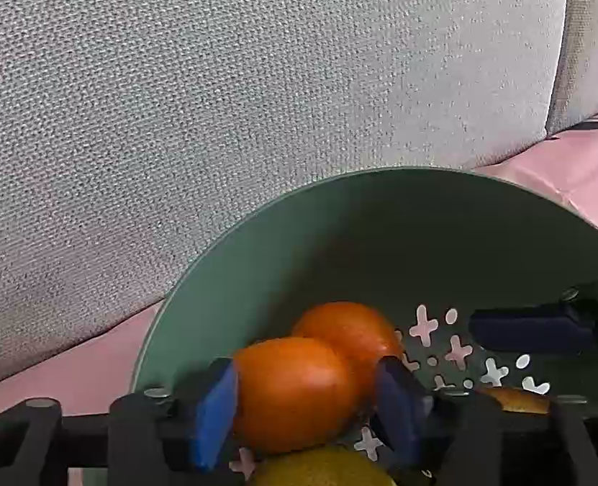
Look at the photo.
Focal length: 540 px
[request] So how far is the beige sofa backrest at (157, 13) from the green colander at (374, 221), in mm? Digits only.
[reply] 126
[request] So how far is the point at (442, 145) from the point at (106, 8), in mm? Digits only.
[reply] 221
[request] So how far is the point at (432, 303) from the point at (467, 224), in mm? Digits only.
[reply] 48
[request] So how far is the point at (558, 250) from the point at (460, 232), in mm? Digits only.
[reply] 44
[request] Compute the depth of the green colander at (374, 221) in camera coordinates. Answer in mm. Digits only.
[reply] 221
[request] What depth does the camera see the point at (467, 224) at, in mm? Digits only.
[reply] 220
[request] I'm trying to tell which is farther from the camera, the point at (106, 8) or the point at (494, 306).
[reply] point at (494, 306)
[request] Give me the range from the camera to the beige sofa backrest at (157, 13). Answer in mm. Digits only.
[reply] 204
